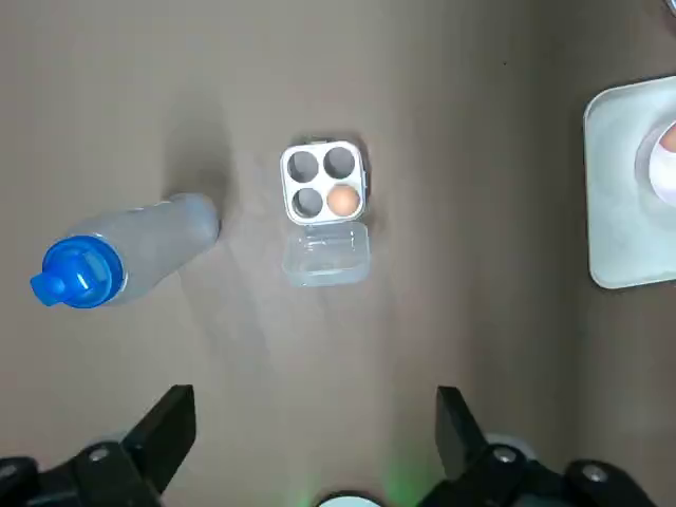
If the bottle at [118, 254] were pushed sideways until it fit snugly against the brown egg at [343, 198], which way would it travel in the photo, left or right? right
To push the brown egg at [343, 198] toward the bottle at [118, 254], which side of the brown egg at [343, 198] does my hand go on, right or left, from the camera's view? right
